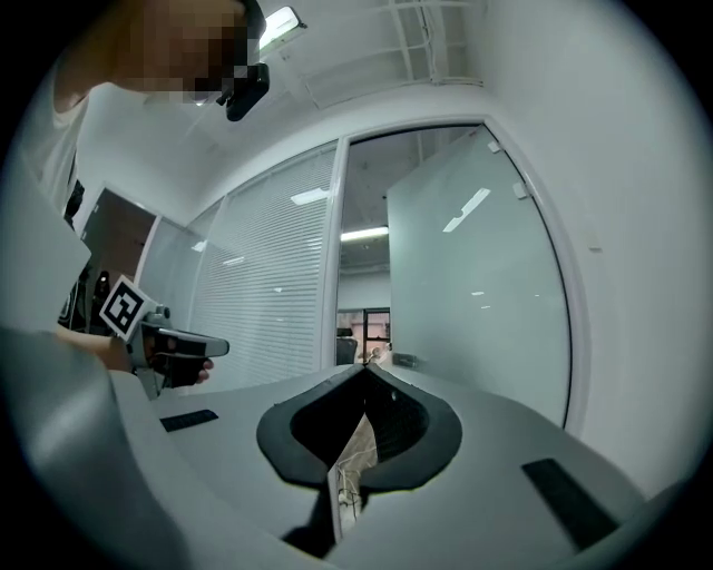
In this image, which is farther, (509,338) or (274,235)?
(274,235)

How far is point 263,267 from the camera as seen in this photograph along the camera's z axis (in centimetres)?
80.3

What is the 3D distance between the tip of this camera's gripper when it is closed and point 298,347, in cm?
60.3

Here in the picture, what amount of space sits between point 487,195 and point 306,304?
917 mm

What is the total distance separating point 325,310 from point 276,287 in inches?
11.45

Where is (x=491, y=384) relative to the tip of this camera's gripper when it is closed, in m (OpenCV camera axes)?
(0.449, 0.286, 0.308)

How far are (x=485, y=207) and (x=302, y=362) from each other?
982 mm

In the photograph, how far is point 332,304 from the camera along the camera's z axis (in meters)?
0.633

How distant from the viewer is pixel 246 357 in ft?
2.272

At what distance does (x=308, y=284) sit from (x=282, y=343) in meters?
0.274

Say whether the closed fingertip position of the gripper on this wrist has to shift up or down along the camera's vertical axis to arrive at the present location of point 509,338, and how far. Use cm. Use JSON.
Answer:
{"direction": "down", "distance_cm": 13.9}

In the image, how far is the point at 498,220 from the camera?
0.544 metres

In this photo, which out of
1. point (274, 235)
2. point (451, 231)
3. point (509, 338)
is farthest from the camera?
point (274, 235)

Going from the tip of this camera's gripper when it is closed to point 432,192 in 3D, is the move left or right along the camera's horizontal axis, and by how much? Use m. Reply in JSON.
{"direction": "right", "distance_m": 0.354}

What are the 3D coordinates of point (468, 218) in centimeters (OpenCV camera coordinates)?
(45.1, -25.8, 59.0)

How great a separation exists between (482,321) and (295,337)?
2.284 feet

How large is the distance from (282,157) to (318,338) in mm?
1378

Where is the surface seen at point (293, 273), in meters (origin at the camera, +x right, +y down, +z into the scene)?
(-0.289, -0.039, 0.726)

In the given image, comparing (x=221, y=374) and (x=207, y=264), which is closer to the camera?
(x=221, y=374)

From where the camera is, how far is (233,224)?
1.048 metres

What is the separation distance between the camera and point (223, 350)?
20.1 cm

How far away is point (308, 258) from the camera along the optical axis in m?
0.721

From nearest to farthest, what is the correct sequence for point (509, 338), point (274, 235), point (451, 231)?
point (509, 338)
point (451, 231)
point (274, 235)

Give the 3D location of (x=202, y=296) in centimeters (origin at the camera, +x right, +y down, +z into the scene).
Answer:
(-112.9, 10.7, 95.8)

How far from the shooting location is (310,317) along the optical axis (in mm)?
638

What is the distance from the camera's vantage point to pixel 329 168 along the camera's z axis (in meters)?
0.863
